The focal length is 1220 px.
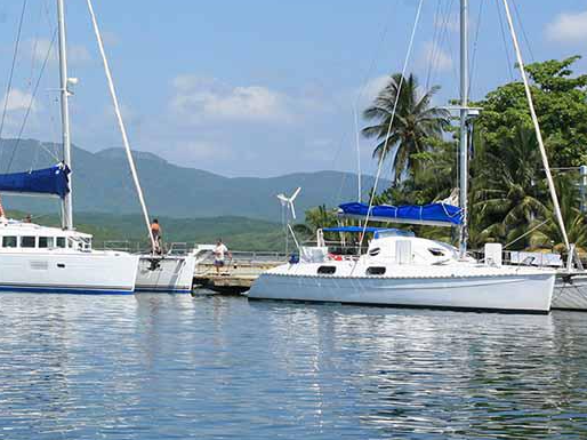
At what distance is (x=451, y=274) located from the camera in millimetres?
41726

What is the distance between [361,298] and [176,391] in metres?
22.9

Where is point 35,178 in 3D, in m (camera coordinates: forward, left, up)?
(47.96, 10.09, 1.61)

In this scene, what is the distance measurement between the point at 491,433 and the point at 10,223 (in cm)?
3381

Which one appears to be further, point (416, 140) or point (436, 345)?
point (416, 140)

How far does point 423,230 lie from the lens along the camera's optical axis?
57.9 m

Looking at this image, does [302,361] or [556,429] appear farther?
[302,361]

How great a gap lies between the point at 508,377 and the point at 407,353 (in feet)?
15.2

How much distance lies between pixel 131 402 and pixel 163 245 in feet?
109

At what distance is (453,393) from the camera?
70.8 feet

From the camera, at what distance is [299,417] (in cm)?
1852

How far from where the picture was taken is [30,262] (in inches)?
1830

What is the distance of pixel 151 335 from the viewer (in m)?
31.6

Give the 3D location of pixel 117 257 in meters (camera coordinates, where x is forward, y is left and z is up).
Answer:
(46.24, 6.67, -1.42)

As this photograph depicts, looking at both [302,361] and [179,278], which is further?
[179,278]

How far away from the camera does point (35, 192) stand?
48220 millimetres

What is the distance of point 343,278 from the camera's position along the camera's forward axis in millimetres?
43882

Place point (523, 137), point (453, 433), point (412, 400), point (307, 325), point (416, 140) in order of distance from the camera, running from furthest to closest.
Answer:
point (416, 140), point (523, 137), point (307, 325), point (412, 400), point (453, 433)

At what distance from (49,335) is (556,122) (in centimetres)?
4312

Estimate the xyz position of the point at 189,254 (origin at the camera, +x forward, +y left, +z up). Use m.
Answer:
(52.22, 4.47, -1.46)

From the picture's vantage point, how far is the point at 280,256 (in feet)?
212

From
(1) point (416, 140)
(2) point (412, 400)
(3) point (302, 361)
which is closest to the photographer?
(2) point (412, 400)

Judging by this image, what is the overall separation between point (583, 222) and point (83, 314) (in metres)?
24.9
